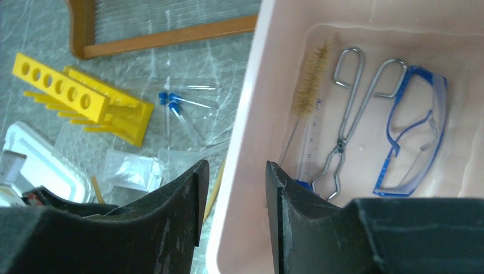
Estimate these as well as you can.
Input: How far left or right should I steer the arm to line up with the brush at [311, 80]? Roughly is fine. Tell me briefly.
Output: For the brush at [311, 80]: 8 centimeters to the right.
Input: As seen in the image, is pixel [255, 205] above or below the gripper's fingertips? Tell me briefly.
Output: In the image, pixel [255, 205] is below the gripper's fingertips.
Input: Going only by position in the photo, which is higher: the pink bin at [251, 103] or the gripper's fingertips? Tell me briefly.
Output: In the photo, the pink bin at [251, 103] appears higher than the gripper's fingertips.
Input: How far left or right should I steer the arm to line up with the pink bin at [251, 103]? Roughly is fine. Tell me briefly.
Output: For the pink bin at [251, 103]: 1 centimeter to the right.
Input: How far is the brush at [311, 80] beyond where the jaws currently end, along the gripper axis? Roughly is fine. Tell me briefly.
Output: Approximately 15 centimeters.
